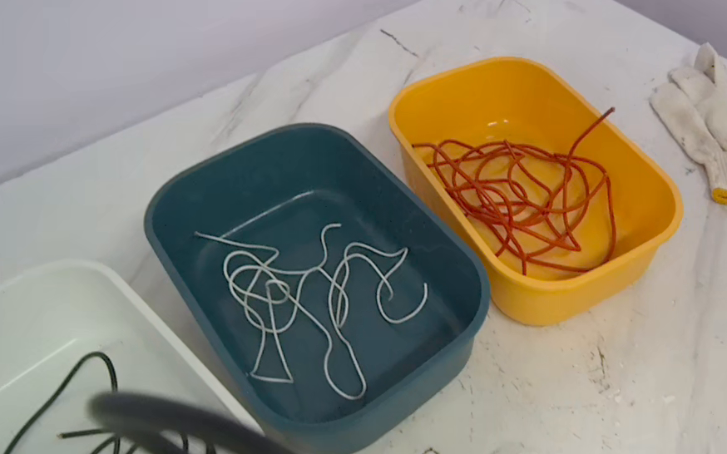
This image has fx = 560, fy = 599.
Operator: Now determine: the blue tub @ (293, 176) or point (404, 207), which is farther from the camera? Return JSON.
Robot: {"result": "blue tub @ (293, 176)"}
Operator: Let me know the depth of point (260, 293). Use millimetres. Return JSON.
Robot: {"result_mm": 457}
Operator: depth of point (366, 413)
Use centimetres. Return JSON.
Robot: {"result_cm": 31.0}
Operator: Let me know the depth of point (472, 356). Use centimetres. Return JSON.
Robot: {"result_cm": 39.8}
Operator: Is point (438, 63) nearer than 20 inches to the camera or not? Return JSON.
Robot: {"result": false}
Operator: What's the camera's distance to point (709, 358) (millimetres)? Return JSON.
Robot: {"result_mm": 365}
